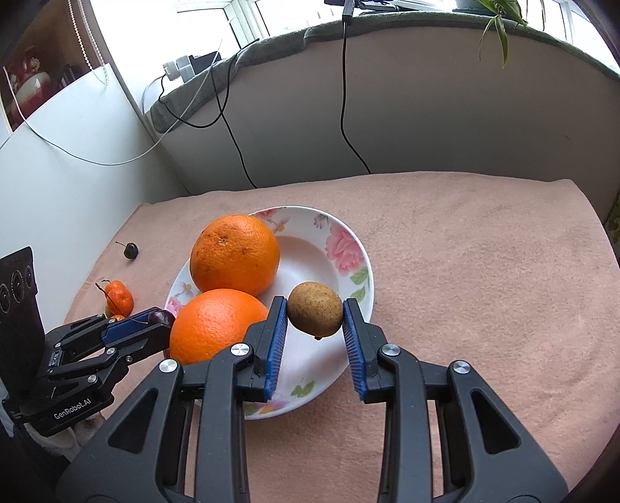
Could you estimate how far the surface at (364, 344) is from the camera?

8.2cm

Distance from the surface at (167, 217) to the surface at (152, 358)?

26.2cm

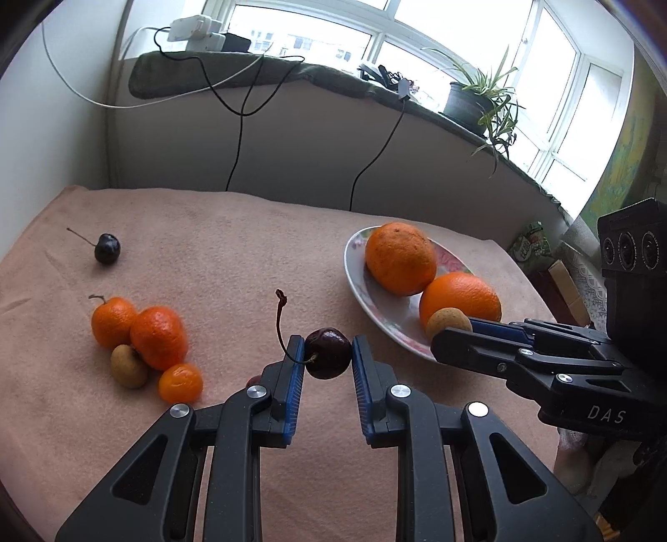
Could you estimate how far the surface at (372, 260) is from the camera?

22.5cm

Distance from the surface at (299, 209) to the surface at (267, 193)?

15.9cm

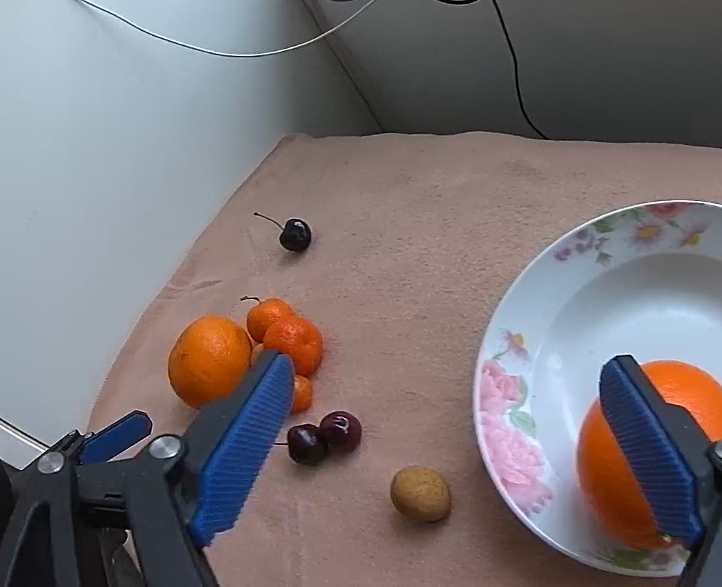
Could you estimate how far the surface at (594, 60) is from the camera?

33.2cm

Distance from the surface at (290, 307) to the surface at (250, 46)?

33.9cm

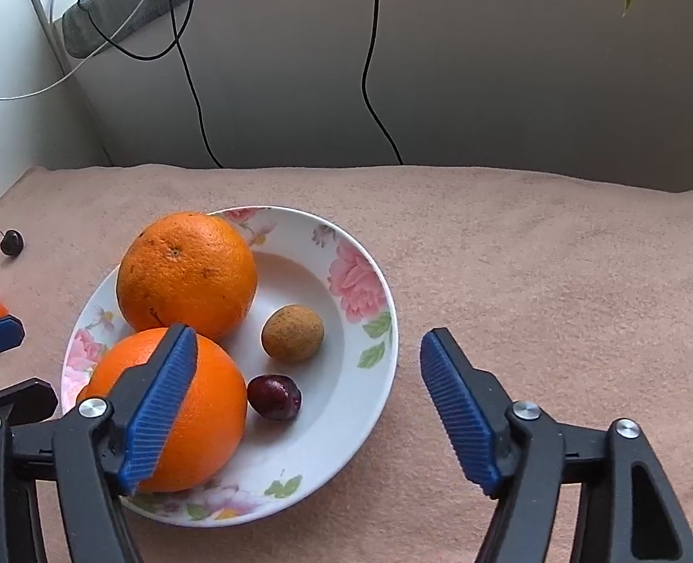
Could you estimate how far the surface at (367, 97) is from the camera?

36.6cm

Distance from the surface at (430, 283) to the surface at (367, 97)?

24.7cm

